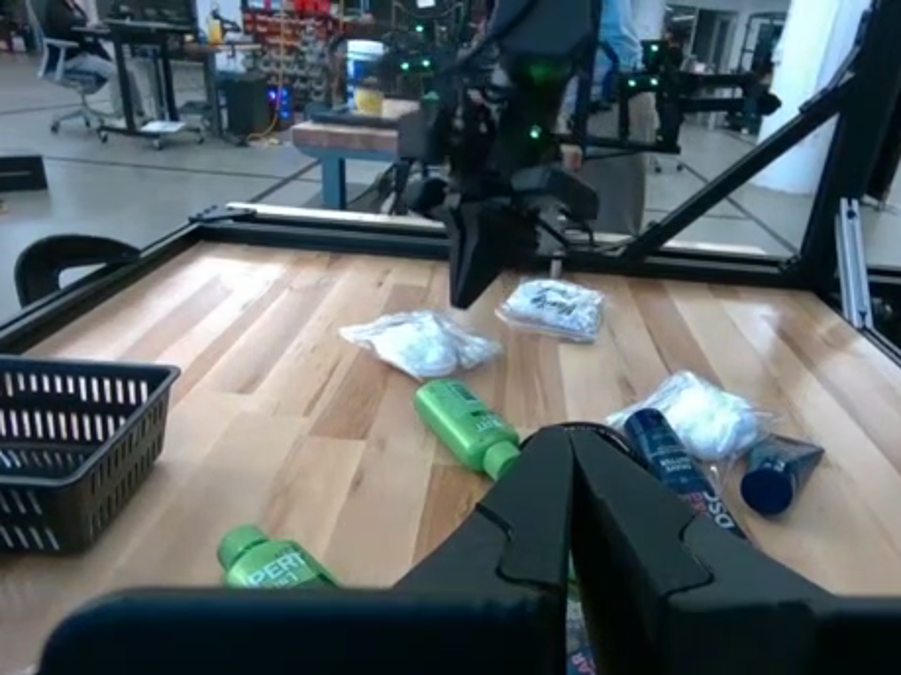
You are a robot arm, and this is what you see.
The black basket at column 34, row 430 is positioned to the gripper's left.
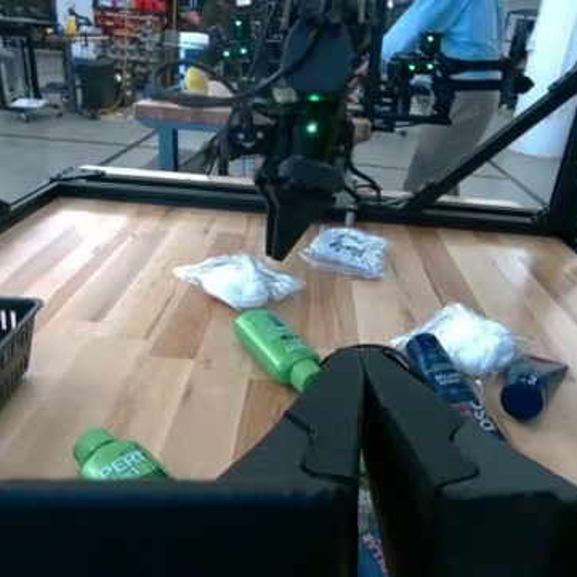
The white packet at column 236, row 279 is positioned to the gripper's left.
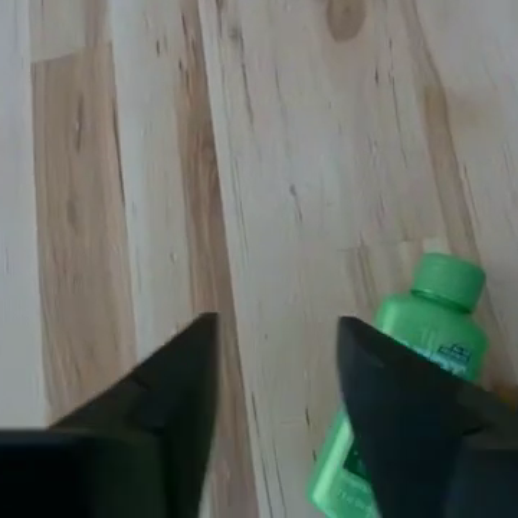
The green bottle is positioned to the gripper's right.
